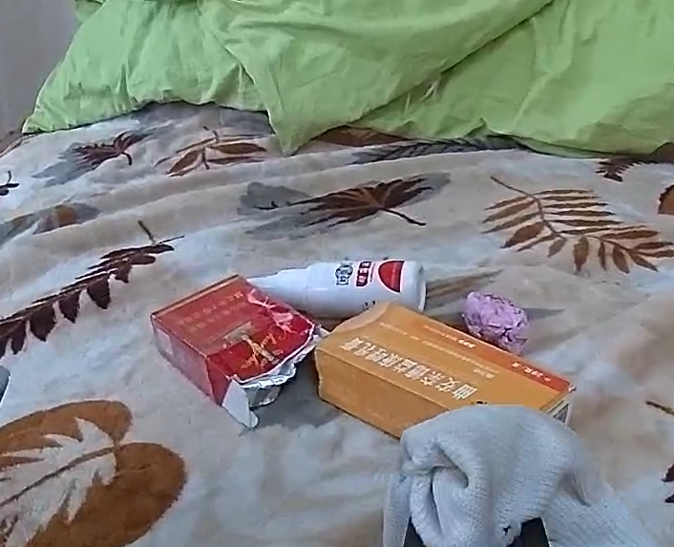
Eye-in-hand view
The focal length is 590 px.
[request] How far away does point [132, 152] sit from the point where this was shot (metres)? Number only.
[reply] 0.610
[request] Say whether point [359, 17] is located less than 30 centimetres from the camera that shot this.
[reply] No.
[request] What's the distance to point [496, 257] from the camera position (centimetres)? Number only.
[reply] 35.3
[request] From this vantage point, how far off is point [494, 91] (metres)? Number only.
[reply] 0.589
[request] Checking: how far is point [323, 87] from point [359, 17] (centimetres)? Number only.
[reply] 8.4
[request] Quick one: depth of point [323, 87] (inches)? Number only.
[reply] 22.5
